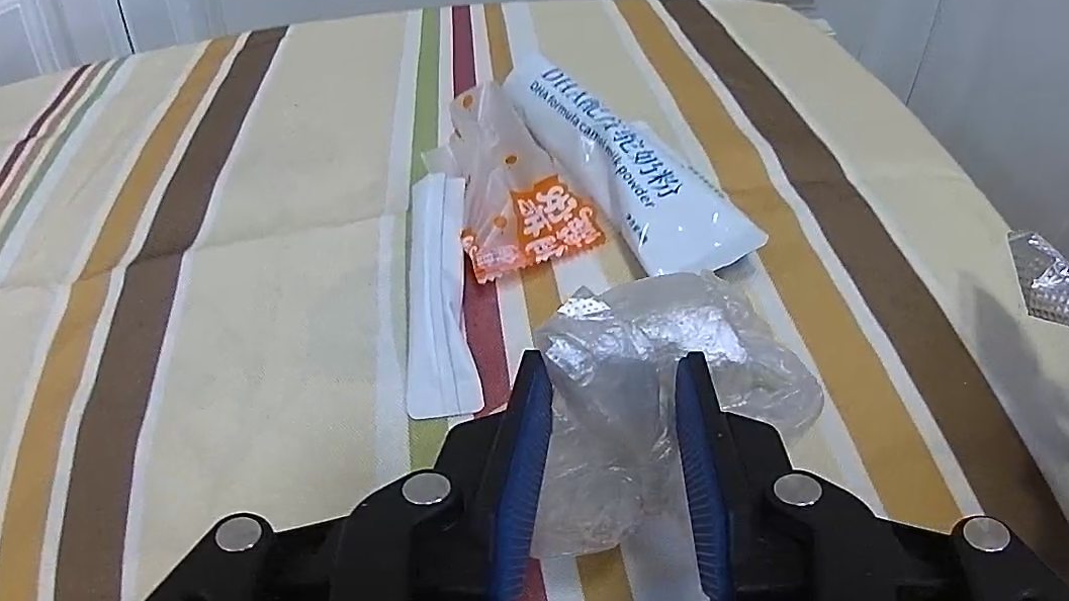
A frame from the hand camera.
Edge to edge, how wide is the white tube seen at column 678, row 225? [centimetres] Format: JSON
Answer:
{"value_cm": 3.3}
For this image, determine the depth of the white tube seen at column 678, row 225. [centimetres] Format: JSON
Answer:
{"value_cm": 21.4}
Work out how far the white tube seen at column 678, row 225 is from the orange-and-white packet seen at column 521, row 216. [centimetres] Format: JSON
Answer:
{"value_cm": 5.4}
